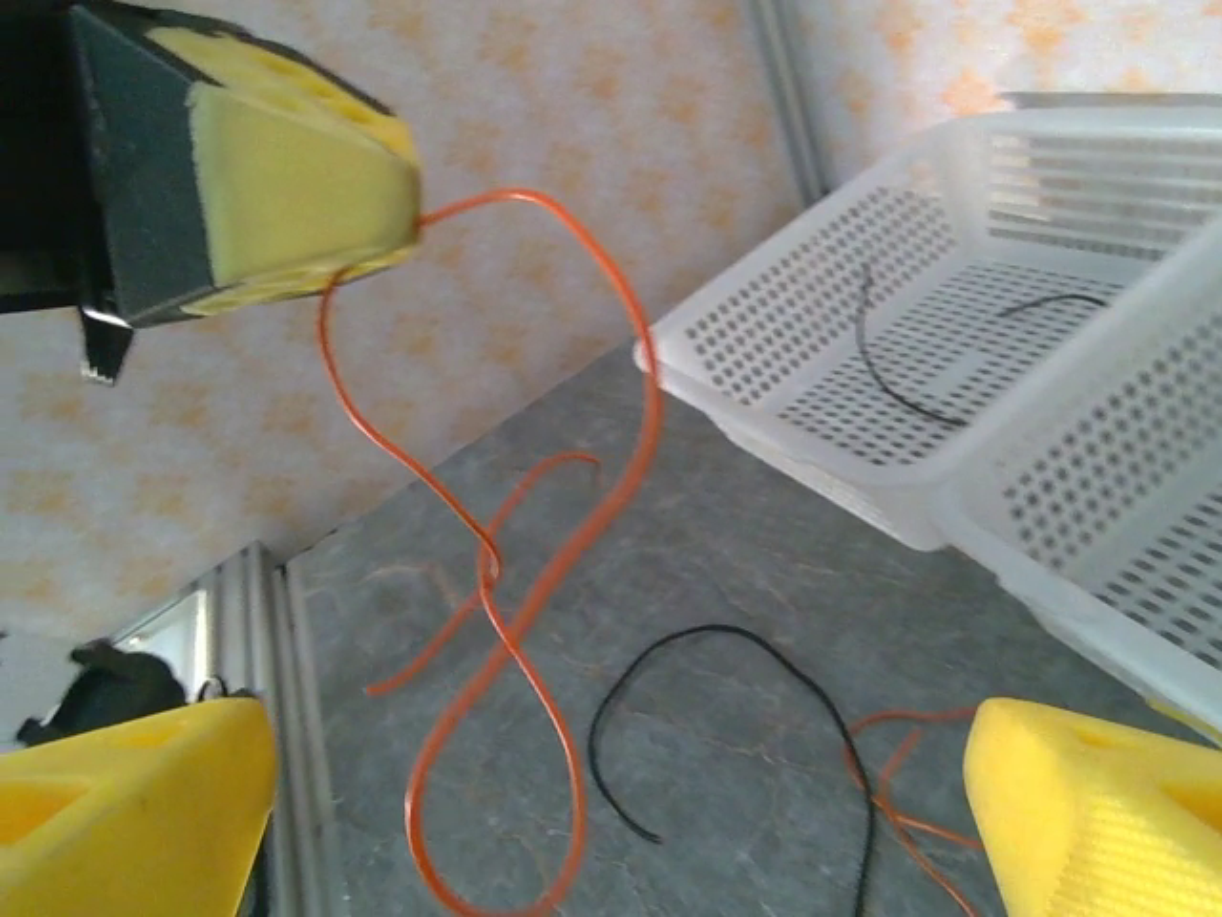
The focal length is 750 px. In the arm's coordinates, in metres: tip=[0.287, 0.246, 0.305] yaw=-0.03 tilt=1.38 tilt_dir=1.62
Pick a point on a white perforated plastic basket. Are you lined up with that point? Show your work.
White perforated plastic basket: pixel (1083, 497)
Going straight down, the gripper lands: below the image
Gap right in the image ~ 0.154 m
Gap up in the image ~ 0.227 m
Image right, in the arm's axes = (cos(yaw), sin(yaw)) = (cos(-0.03), sin(-0.03)) = (1.000, -0.030)
Image up, in the arm's axes = (-sin(yaw), cos(yaw)) = (0.030, 1.000)
Move = gap right * image right + gap up * image up = 0.154 * (1.000, -0.030) + 0.227 * (0.030, 1.000) = (0.161, 0.222) m
Goal = tip + move = (0.287, 0.246) + (0.161, 0.222) = (0.448, 0.468) m
Length of the move = sqrt(0.161**2 + 0.222**2) = 0.274 m
Lined up (within 0.02 m)? 0.274 >= 0.02, so no
